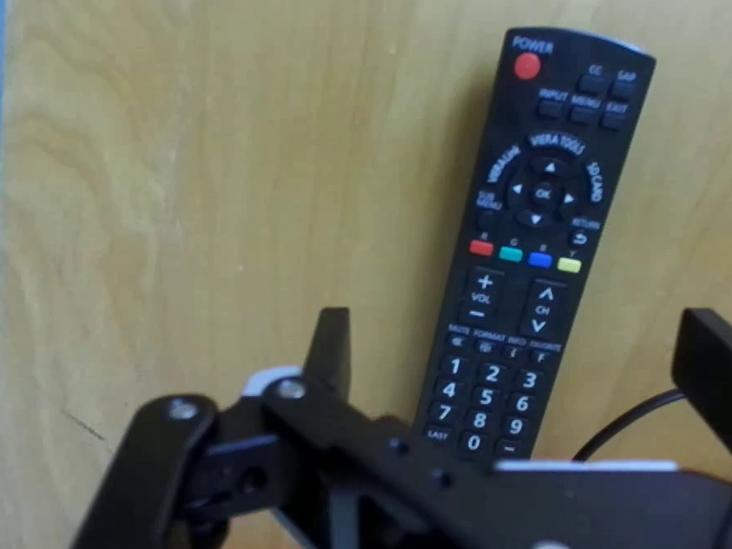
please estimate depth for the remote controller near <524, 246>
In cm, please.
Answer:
Roughly 21 centimetres from the viewpoint.
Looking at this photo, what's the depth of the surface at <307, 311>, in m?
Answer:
It's 0.25 metres away.
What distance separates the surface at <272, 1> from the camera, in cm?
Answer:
21 centimetres.
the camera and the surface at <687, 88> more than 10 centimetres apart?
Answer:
yes
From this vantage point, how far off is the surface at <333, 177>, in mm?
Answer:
Roughly 232 millimetres.
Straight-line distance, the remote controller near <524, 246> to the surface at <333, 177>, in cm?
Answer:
Around 8 centimetres, point to point.
